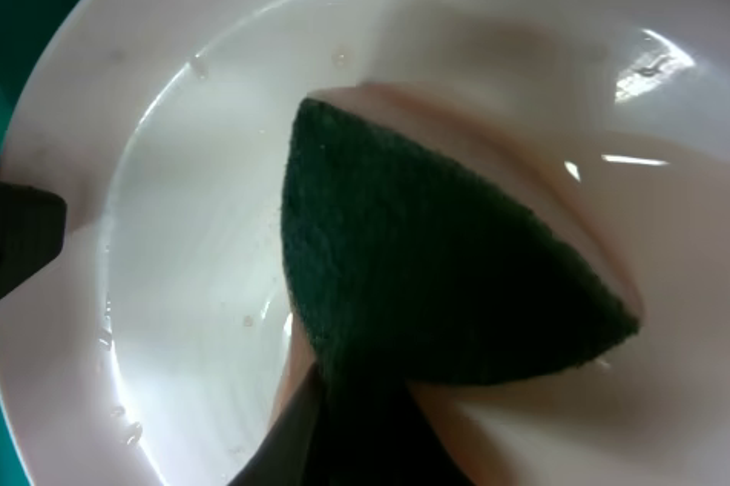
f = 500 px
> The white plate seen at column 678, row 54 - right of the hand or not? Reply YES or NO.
YES
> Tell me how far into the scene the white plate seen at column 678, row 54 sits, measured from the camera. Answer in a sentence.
Relative to the camera, the white plate seen at column 678, row 54 sits at a depth of 7 centimetres.
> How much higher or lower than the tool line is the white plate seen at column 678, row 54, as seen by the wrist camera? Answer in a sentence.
On the wrist cam picture, the white plate seen at column 678, row 54 is away from where the fingers aim, vertically, by 6 centimetres up.
